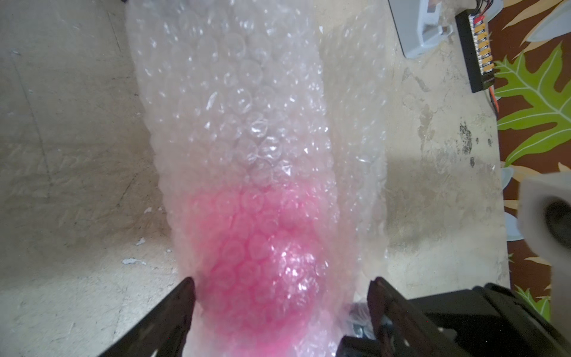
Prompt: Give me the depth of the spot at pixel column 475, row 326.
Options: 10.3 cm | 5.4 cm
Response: 10.3 cm

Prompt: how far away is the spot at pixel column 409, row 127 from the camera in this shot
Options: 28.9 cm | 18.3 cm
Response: 28.9 cm

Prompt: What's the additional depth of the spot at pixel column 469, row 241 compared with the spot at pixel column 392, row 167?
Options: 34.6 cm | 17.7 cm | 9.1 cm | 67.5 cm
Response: 9.1 cm

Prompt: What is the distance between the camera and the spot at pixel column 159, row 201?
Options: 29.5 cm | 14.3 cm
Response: 14.3 cm

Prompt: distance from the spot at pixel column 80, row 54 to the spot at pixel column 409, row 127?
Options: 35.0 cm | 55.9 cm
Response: 35.0 cm

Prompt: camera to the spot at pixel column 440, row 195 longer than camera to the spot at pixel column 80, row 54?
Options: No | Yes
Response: Yes

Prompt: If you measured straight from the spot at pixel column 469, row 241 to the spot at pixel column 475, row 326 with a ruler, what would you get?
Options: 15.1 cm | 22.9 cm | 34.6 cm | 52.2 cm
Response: 34.6 cm

